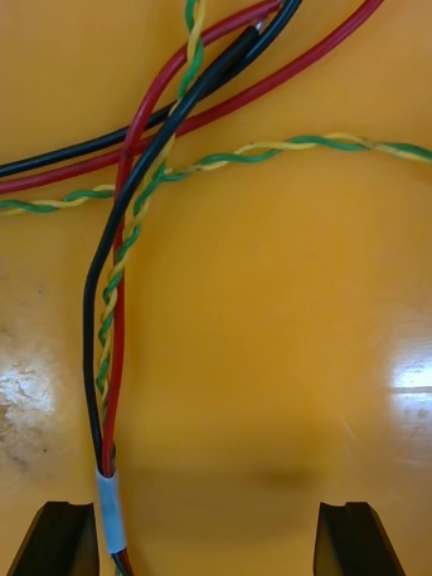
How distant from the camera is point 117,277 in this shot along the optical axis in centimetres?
8.5

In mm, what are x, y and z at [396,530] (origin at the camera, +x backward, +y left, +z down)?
(-120, -43, 58)

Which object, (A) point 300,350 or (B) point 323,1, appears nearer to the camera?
(B) point 323,1

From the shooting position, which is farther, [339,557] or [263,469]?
[263,469]

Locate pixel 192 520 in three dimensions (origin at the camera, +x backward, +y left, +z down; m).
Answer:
(-0.118, 0.006, 0.055)

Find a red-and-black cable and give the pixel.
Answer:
(108, 503)

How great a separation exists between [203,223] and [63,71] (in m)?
0.032

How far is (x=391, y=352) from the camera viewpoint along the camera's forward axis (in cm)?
9.6

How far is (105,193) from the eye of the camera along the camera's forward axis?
8.0 cm

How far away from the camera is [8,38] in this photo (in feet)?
0.231

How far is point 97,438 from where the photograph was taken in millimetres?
101

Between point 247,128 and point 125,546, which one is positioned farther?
point 125,546

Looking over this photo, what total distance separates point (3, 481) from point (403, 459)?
89mm

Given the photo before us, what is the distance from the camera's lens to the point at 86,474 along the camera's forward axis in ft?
0.364

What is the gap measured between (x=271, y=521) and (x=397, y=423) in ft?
0.128

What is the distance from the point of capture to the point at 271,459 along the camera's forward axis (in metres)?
0.109

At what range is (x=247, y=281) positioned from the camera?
0.089 meters

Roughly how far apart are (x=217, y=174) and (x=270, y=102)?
0.045ft
